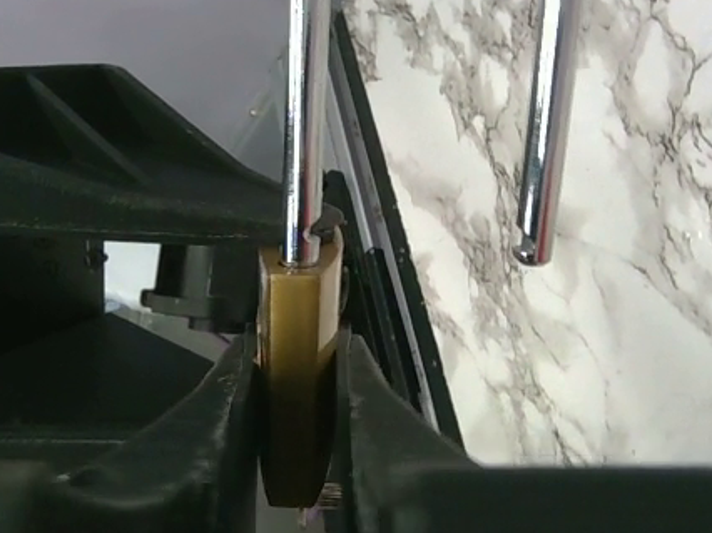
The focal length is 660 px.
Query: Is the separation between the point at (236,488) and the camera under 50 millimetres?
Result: No.
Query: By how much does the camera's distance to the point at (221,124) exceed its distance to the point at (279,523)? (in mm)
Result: 191
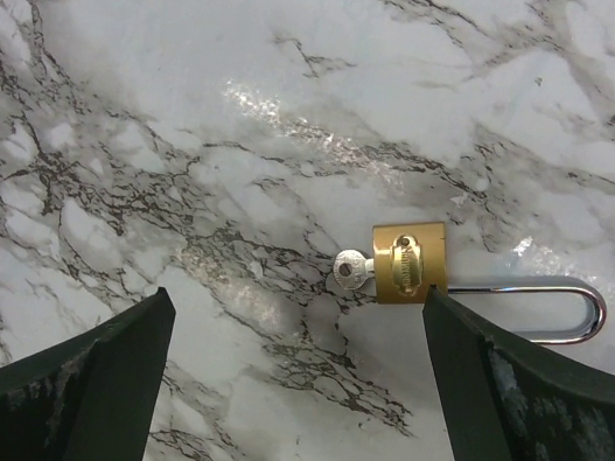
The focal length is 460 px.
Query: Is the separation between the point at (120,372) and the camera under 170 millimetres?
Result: Yes.
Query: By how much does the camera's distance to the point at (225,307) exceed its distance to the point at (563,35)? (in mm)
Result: 43
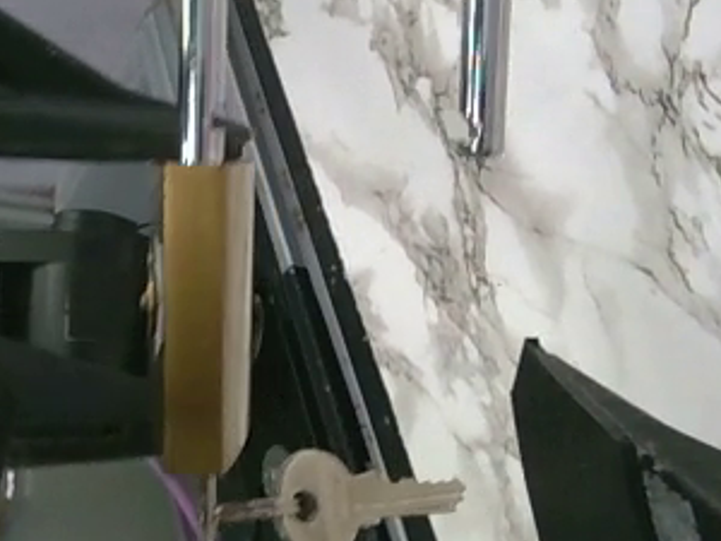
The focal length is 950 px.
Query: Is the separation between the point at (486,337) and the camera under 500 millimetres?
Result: Yes.
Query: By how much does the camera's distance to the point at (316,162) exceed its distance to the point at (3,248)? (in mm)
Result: 77
